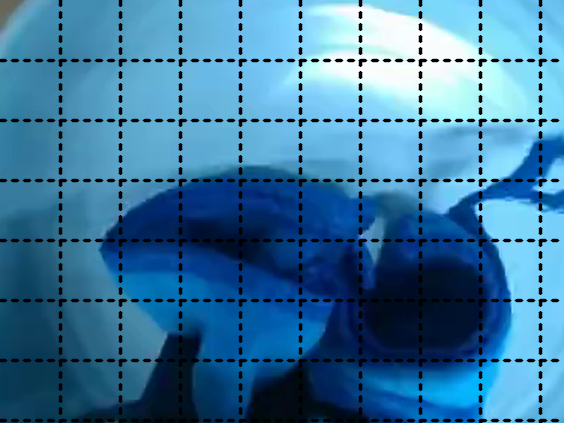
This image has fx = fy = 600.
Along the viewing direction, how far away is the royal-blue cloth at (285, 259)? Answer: 145 mm
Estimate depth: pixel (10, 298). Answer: 159 mm
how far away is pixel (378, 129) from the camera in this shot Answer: 159 mm
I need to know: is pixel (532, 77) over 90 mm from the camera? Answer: yes
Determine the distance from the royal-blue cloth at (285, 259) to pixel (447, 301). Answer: 41 mm
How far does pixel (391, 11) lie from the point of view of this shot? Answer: 147 mm
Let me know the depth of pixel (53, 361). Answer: 169 mm
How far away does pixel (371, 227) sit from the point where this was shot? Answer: 166 mm
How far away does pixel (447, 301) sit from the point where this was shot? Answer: 150 mm
